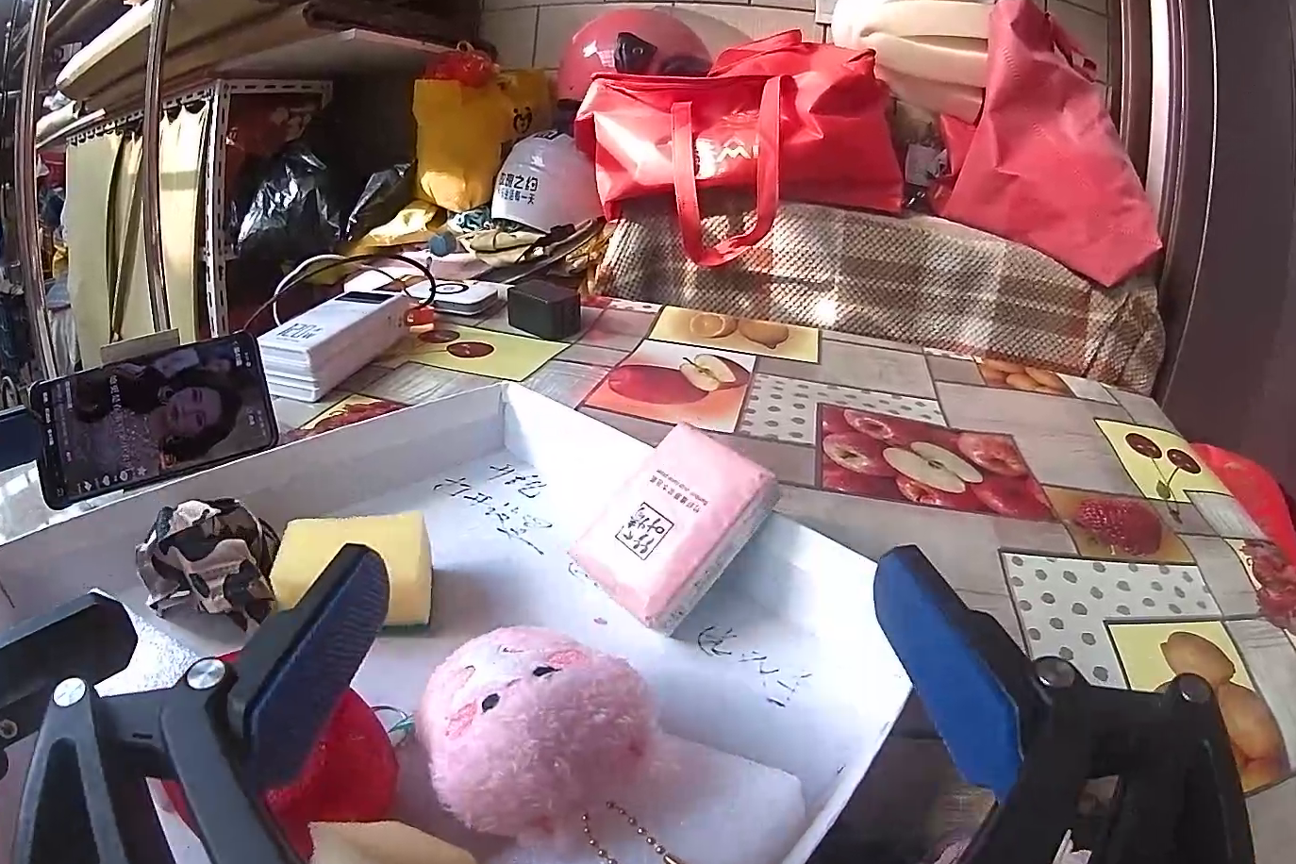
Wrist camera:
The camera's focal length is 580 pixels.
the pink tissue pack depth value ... 21.1 cm
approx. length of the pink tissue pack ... 7.1 cm
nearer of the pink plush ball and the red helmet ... the pink plush ball
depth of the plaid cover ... 61.0 cm
